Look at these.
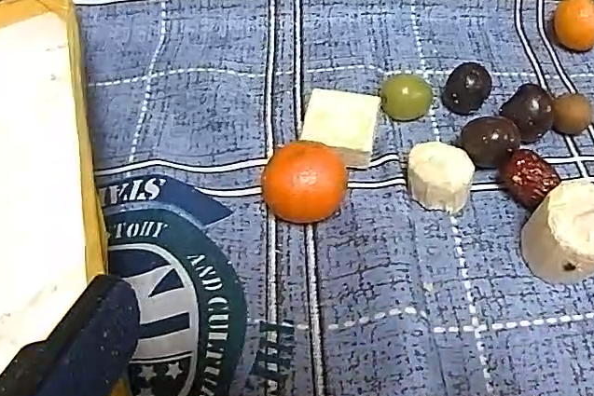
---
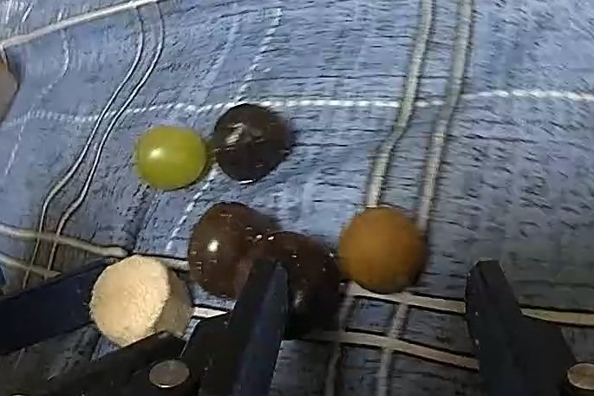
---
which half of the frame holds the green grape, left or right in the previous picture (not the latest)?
Right.

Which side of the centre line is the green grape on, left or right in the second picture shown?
Left.

